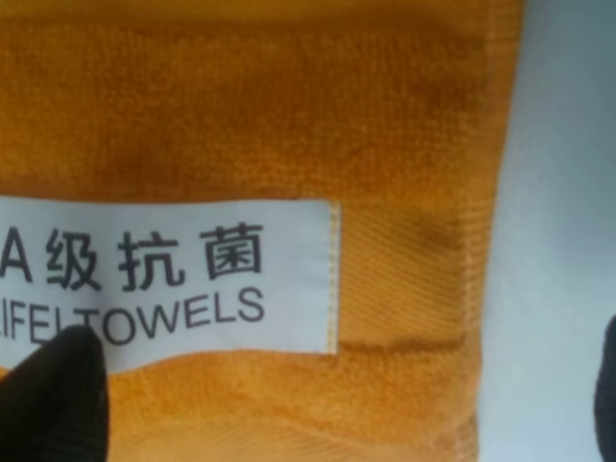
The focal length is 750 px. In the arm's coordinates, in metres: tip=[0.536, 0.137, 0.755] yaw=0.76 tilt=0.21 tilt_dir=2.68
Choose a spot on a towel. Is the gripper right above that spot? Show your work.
Towel: pixel (145, 34)
Going straight down, the gripper lands at: (344, 333)
Error right in the image ≈ -0.033 m
Error up in the image ≈ 0.051 m
Image right, in the arm's axes = (cos(yaw), sin(yaw)) = (cos(0.76), sin(0.76)) = (0.725, 0.689)
Image up, in the arm's axes = (-sin(yaw), cos(yaw)) = (-0.689, 0.725)
Move = error right × image right + error up × image up = -0.033 × (0.725, 0.689) + 0.051 × (-0.689, 0.725) = (-0.059, 0.014) m
Target = tip + move = (0.536, 0.137) + (-0.059, 0.014) = (0.477, 0.151) m
Length of the move = √((-0.059)² + 0.014²) = 0.061 m
Lined up (within 0.02 m)? 0.061 ≥ 0.02, so no
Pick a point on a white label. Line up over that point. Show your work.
White label: pixel (170, 281)
Going straight down, the gripper lands at: (344, 333)
Error right in the image ≈ -0.029 m
Error up in the image ≈ 0.011 m
Image right, in the arm's axes = (cos(yaw), sin(yaw)) = (cos(0.76), sin(0.76)) = (0.725, 0.689)
Image up, in the arm's axes = (-sin(yaw), cos(yaw)) = (-0.689, 0.725)
Move = error right × image right + error up × image up = -0.029 × (0.725, 0.689) + 0.011 × (-0.689, 0.725) = (-0.029, -0.012) m
Target = tip + move = (0.536, 0.137) + (-0.029, -0.012) = (0.507, 0.125) m
Length of the move = √((-0.029)² + (-0.012)²) = 0.031 m
Already lined up (within 0.02 m)? 0.031 ≥ 0.02, so no
